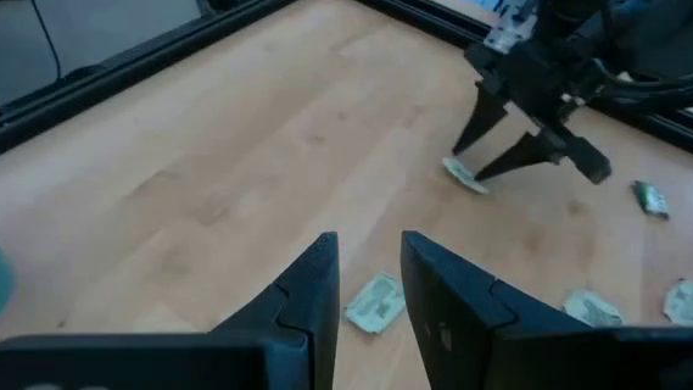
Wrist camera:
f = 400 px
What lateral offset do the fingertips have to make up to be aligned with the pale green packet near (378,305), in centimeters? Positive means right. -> 2.5
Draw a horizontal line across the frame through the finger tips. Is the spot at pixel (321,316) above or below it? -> below
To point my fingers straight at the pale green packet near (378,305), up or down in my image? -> down
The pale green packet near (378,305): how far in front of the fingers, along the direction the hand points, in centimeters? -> 14.9
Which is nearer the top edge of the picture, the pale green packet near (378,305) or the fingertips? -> the fingertips
